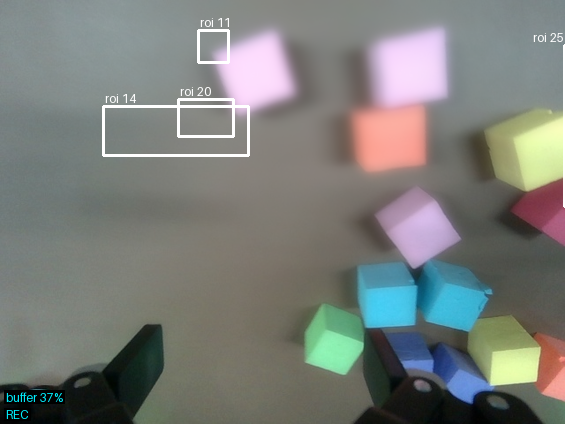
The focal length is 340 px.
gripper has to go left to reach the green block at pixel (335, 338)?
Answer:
no
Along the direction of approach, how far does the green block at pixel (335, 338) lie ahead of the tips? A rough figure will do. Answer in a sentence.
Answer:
The forward distance from the fingertips along the tool axis to the green block at pixel (335, 338) is 27 cm.
